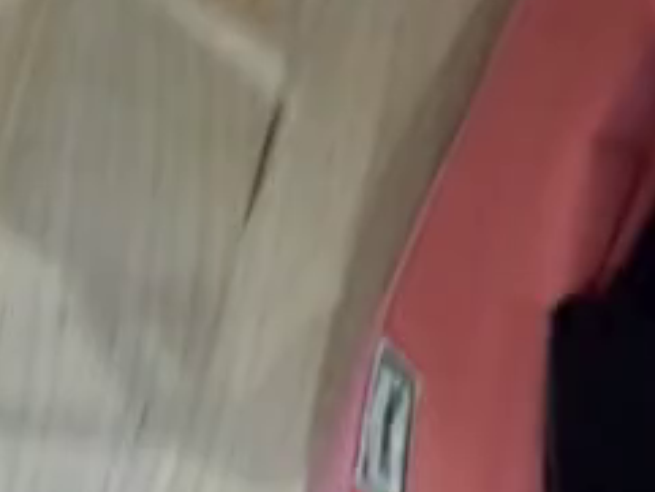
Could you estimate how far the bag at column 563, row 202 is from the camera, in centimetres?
Around 16.9 centimetres.
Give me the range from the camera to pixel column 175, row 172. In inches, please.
The camera is 9.2 inches from pixel column 175, row 172.
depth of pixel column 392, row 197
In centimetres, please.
About 24.3 centimetres from the camera.
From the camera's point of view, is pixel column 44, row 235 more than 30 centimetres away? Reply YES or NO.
NO
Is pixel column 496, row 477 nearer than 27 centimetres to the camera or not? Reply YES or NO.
YES
